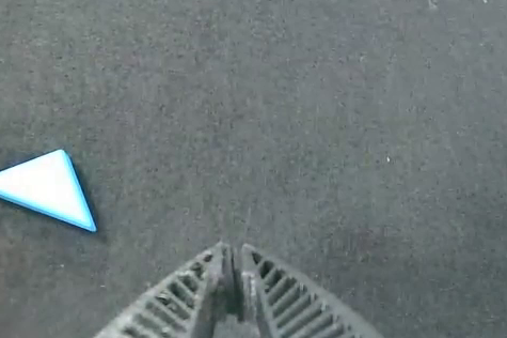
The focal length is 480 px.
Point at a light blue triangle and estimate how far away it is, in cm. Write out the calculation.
Location: (38, 189)
Opposite edges: (33, 210), (54, 150)
Apparent size = sqrt((54 - 33)^2 + (210 - 150)^2) = 64 px
Physical size ≈ 2.4 cm
Distance = focal length * physical size / apparent size = 480 * 2.4 / 64 = 18.0 cm
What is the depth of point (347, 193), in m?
0.196
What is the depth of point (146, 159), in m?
0.195
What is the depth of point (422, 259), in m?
0.189
